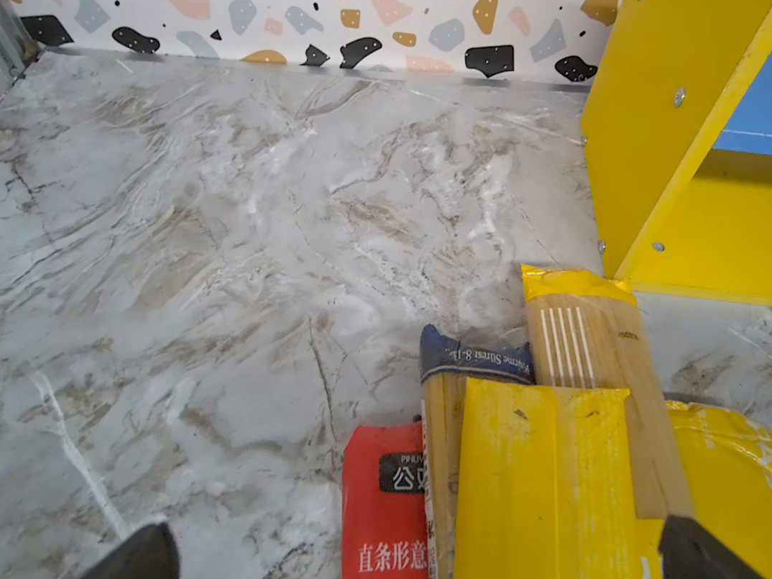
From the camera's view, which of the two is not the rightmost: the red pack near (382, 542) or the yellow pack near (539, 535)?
The red pack.

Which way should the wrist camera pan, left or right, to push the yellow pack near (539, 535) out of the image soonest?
Left.

